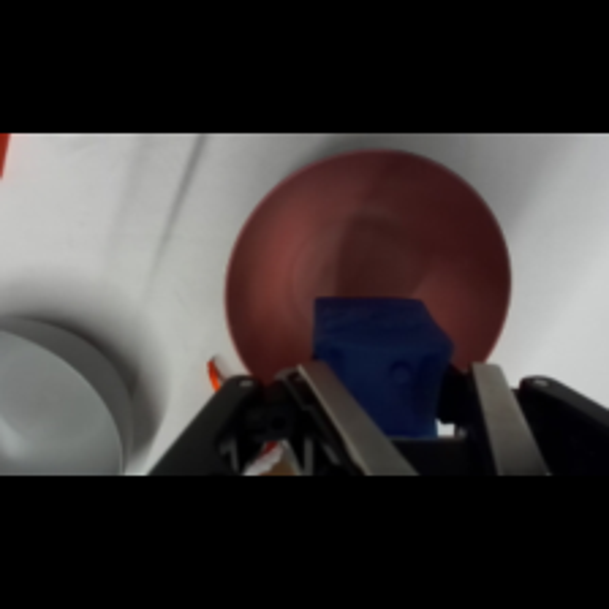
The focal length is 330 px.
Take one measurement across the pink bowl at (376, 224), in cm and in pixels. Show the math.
Real size ≈ 16.9 cm
Edge pixels: (230, 271), (507, 255)
Size in the image = √((507 − 230)² + (271 − 255)²) = 277 px
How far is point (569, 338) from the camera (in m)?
0.280
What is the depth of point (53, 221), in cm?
23.8
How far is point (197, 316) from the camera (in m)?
0.262
